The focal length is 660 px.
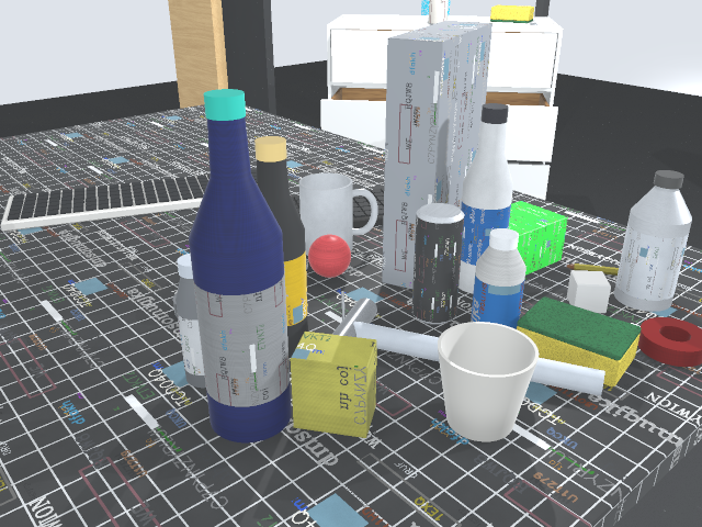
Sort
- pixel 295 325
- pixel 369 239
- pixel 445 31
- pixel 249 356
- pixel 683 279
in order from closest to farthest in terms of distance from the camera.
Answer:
1. pixel 249 356
2. pixel 295 325
3. pixel 445 31
4. pixel 683 279
5. pixel 369 239

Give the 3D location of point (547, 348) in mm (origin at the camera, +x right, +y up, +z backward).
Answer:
(206, -89, -693)

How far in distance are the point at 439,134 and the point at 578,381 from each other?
0.31 meters

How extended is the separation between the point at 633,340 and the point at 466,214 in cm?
24.0

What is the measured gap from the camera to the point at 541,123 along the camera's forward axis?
172.2 centimetres

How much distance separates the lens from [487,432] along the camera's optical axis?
0.58 m

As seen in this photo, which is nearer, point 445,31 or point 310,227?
point 445,31

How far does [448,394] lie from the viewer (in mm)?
590

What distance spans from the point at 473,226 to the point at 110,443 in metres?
0.47

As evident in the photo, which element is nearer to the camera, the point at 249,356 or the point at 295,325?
the point at 249,356

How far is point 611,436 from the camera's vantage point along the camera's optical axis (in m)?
0.60

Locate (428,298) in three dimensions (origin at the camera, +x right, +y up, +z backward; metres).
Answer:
(0.088, -0.039, -0.756)

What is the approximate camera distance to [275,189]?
25.24 inches

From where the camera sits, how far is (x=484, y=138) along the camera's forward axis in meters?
0.77

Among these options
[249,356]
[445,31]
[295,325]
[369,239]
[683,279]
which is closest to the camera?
[249,356]

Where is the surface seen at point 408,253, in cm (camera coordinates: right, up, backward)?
(7.2, 1.3, -83.1)

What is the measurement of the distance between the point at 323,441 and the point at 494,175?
1.225 ft

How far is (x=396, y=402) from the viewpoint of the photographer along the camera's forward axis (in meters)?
0.64

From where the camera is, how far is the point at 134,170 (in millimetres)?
1288

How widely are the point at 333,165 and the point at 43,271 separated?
1.987 ft

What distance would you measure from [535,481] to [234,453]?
10.14 inches

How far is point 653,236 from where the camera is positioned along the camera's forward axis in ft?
2.50

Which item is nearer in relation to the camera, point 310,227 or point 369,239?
point 310,227
